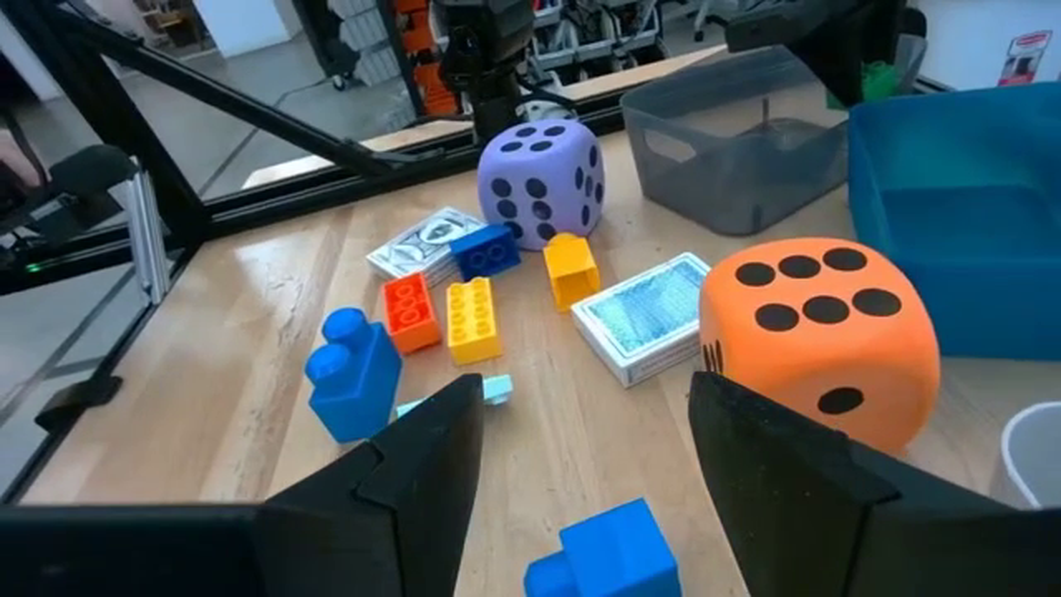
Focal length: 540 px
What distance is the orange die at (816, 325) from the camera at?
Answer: 210 mm.
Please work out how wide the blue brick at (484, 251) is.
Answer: 47 mm.
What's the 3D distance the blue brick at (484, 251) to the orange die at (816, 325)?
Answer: 258 mm.
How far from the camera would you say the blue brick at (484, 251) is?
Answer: 415 mm.
